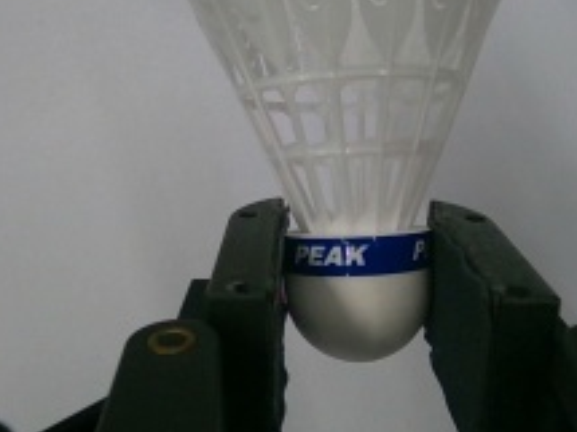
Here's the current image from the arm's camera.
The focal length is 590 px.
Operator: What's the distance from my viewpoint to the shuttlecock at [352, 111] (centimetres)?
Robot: Around 7.2 centimetres.
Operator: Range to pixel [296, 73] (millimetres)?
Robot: Around 70 millimetres.
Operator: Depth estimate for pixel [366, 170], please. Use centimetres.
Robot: Around 7.5 centimetres.
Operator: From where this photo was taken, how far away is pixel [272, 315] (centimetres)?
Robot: Around 7.3 centimetres.
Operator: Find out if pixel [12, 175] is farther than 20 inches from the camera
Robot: No.
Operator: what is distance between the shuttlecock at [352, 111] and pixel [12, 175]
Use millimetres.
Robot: Around 192 millimetres.
